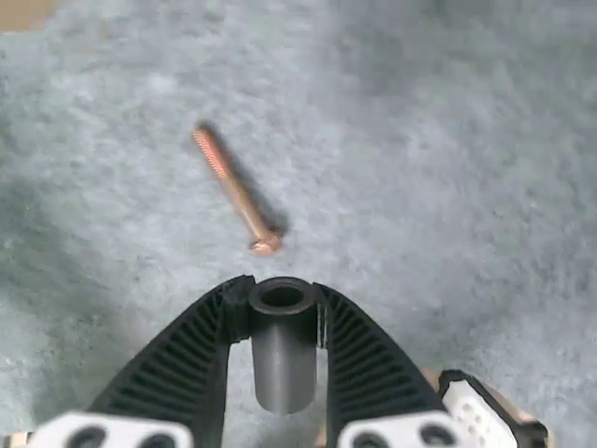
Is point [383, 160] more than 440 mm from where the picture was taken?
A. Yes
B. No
B
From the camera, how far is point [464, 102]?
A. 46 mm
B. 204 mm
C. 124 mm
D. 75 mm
B
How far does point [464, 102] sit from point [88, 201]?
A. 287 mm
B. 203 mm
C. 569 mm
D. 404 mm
B
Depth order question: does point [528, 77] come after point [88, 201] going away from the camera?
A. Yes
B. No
B
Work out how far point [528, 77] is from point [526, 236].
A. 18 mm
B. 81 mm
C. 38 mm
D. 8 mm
B
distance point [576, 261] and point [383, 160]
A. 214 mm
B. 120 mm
B
